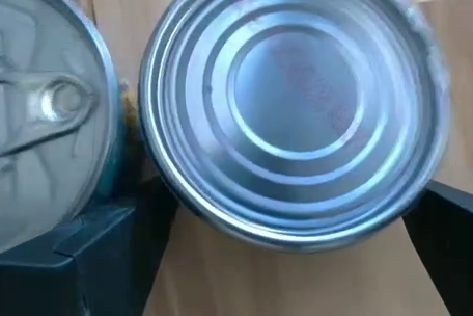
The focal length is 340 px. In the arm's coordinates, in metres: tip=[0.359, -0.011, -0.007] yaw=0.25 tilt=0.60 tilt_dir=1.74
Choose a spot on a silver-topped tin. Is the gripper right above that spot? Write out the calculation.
Silver-topped tin: pixel (294, 87)
Going straight down, the gripper lands at: (290, 186)
Error right in the picture ~ -0.003 m
Error up in the picture ~ 0.024 m
Picture right, in the arm's axes = (cos(yaw), sin(yaw)) = (cos(0.25), sin(0.25)) = (0.969, 0.247)
Picture up, in the arm's axes = (-sin(yaw), cos(yaw)) = (-0.247, 0.969)
Move = error right * picture right + error up * picture up = -0.003 * (0.969, 0.247) + 0.024 * (-0.247, 0.969) = (-0.009, 0.023) m
New position = tip + move = (0.359, -0.011) + (-0.009, 0.023) = (0.350, 0.012) m
Distance to move = sqrt((-0.009)**2 + 0.023**2) = 0.025 m
Lined up (within 0.02 m)? 0.025 >= 0.02, so no
